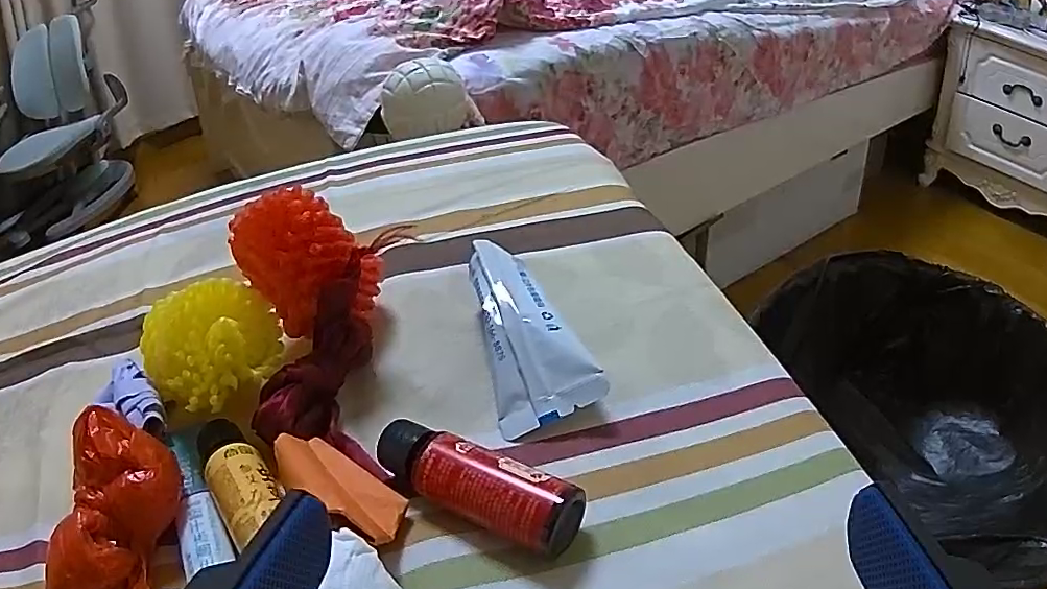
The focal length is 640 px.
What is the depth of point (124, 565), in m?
0.154
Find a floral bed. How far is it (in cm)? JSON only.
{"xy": [577, 33], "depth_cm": 79.0}
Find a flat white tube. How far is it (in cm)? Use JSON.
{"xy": [531, 336], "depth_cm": 23.7}
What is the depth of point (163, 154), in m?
2.242
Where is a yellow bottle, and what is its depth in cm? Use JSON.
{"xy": [238, 477], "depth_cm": 17.4}
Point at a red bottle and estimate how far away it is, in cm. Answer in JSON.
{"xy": [490, 484], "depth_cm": 18.2}
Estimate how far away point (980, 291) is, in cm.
39.9
